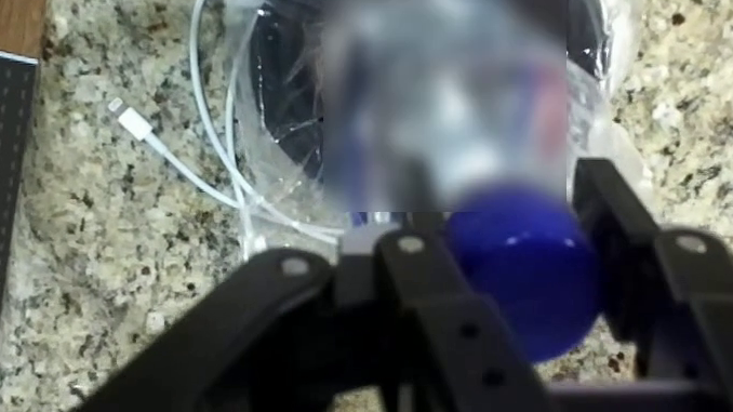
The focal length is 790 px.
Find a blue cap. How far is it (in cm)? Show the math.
Position in the image: (529, 276)
Opposite edges: (481, 195), (584, 335)
Apparent size = √((584 - 481)² + (335 - 195)²) = 174 px
Real size ≈ 3.3 cm
Depth = focal length × real size / apparent size = 790 × 3.3 / 174 = 15.0 cm
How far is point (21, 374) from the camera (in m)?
0.350
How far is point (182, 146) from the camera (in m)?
0.325
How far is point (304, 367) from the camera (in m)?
0.117
